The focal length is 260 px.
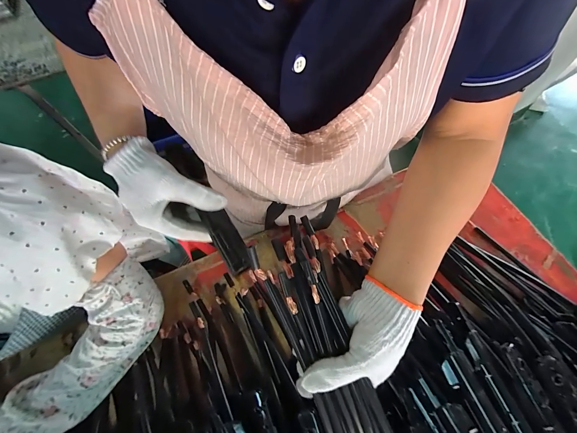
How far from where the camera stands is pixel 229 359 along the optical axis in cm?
42.9

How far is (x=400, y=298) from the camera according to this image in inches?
10.28

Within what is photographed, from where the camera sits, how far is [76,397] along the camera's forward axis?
1.195ft

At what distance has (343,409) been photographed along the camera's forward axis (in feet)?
0.895

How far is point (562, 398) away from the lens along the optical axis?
0.318 m

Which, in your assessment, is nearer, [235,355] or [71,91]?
[235,355]

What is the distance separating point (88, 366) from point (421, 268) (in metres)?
0.437

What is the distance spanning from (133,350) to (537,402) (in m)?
0.529

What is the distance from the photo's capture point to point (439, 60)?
0.629 ft

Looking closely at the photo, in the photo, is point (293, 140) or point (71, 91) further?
point (71, 91)

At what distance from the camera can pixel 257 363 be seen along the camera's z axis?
0.414m

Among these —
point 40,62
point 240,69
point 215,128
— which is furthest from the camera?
point 40,62

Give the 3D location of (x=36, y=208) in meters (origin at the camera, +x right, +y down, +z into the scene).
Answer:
(-0.249, -0.008, 0.259)

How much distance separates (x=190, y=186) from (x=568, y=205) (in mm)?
1837

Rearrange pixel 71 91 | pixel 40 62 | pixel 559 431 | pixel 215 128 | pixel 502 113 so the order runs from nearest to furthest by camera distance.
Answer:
pixel 215 128, pixel 502 113, pixel 559 431, pixel 40 62, pixel 71 91

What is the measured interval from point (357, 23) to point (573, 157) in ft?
6.537

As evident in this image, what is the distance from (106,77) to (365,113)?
0.302 m

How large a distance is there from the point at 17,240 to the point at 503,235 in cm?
70.6

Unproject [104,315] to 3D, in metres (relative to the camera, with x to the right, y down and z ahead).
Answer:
(-0.237, 0.129, 0.340)

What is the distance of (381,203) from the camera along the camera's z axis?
56.5 cm

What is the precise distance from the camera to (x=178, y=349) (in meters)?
0.441

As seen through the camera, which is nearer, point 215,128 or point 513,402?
point 215,128

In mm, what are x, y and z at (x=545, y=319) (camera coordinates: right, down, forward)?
(379, 152, 388)
